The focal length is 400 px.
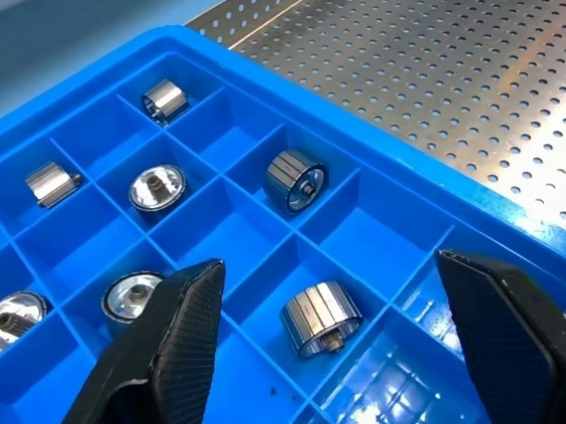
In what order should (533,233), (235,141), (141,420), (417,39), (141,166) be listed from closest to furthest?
(141,420) < (533,233) < (141,166) < (235,141) < (417,39)

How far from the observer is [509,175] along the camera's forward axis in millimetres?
251

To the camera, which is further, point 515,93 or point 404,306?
point 515,93

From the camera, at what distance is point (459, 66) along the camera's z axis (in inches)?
12.52

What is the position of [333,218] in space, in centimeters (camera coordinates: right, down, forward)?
(2.8, 0.4, 21.7)

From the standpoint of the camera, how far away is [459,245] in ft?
0.604

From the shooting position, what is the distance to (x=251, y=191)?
0.801 ft

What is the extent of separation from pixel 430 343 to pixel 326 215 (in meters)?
0.081

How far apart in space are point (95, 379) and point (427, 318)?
0.547ft

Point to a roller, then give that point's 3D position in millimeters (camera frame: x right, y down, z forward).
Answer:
[320,317], at (16, 46, 171)

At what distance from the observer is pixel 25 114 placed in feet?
0.784

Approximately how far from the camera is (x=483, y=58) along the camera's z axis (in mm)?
321

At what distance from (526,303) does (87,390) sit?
77 mm

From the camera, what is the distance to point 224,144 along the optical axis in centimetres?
27.4

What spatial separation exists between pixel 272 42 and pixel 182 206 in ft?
0.754

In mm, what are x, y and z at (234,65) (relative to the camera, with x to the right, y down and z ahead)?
(-30, -91, 242)

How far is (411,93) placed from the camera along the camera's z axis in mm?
306

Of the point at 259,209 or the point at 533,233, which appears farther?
the point at 259,209
